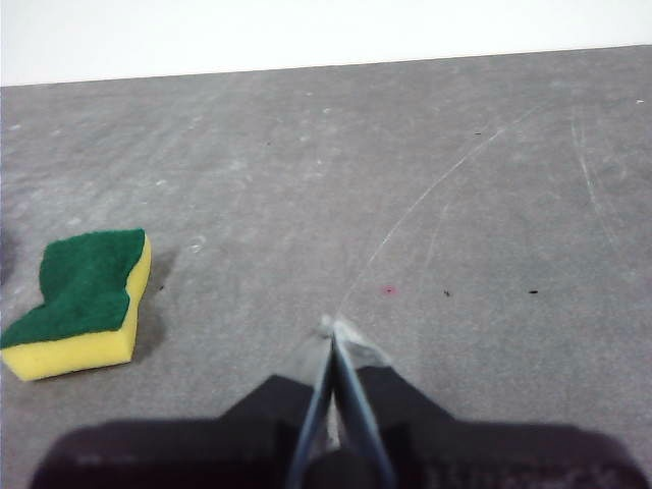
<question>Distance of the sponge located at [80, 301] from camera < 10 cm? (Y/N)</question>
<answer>N</answer>
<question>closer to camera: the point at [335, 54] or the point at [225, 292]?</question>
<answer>The nearer one is the point at [225, 292].</answer>
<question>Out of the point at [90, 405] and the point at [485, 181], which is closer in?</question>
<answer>The point at [90, 405] sits closer.</answer>
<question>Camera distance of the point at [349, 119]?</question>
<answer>Roughly 55.4 cm.</answer>
